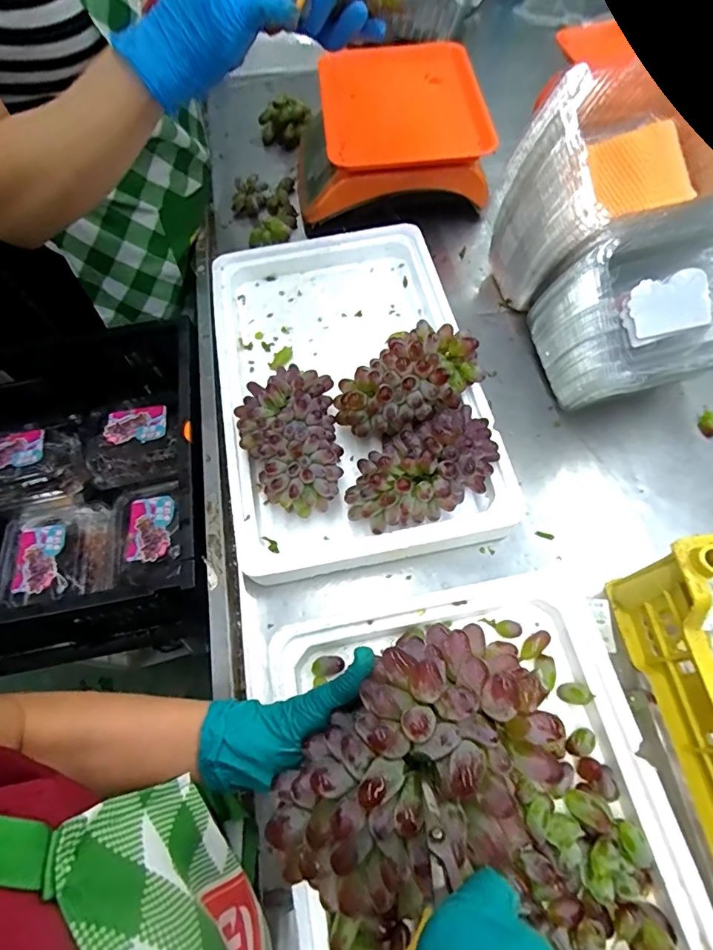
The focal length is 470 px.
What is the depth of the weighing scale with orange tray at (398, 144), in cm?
73.6
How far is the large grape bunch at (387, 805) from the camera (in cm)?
27.8
